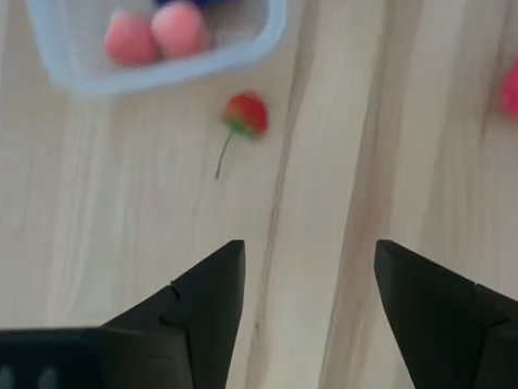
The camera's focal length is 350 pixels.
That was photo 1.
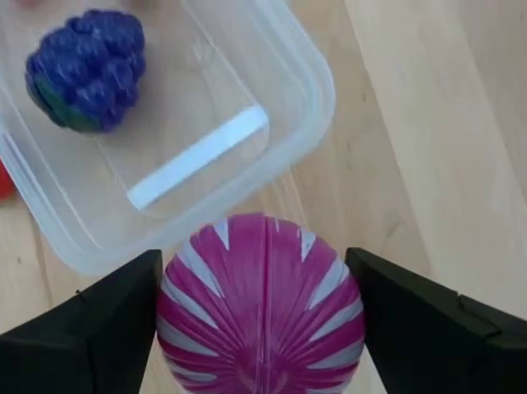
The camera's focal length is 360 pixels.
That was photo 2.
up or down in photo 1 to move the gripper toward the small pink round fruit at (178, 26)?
up
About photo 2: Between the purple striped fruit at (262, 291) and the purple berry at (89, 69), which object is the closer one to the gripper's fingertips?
purple striped fruit
